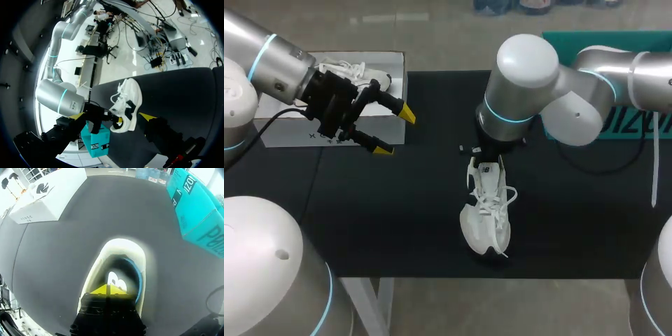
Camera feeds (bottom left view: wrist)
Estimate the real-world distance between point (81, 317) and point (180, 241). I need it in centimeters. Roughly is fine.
About 29 cm.
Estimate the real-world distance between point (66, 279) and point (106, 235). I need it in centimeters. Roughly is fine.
About 14 cm.
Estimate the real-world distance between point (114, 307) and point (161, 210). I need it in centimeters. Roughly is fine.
About 30 cm.
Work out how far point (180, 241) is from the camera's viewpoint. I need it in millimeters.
About 199 mm.
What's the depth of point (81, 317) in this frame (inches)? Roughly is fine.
About 2 in.
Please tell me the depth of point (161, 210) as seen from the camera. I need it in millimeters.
About 232 mm.
